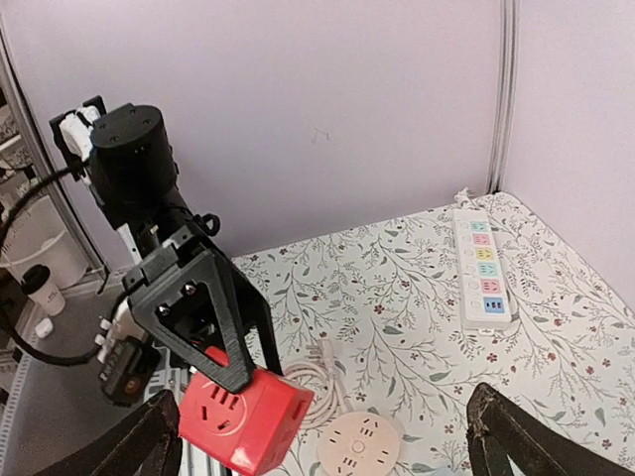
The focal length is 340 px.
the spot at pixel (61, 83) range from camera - 462 millimetres
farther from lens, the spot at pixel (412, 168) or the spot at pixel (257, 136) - The spot at pixel (412, 168)
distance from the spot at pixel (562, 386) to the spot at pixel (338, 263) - 464 millimetres
